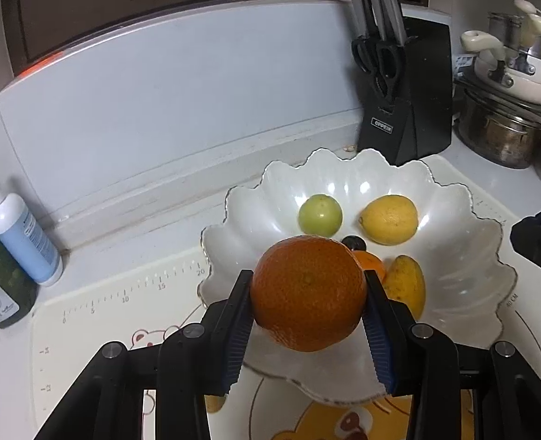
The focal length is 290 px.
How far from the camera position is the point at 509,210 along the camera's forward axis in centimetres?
32.1

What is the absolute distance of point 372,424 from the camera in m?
0.18

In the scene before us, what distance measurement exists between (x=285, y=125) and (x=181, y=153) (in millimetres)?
162

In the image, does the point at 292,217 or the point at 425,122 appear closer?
the point at 292,217

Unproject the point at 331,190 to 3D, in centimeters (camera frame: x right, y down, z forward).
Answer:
(7.3, -3.5, 33.8)

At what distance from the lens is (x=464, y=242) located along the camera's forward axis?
9.94 inches

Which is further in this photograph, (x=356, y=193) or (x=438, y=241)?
(x=356, y=193)

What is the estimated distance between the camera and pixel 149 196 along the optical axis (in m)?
0.38

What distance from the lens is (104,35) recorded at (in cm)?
25.4

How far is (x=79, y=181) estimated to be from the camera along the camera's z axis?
12.94 inches

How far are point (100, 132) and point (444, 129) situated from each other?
522mm

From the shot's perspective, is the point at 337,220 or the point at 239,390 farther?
the point at 337,220

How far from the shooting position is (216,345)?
7.9 cm

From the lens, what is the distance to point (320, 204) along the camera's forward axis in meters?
0.30

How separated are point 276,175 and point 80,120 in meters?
0.26

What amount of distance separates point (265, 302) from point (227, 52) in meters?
0.33

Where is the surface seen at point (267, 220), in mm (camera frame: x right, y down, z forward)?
(-3, 1, 322)
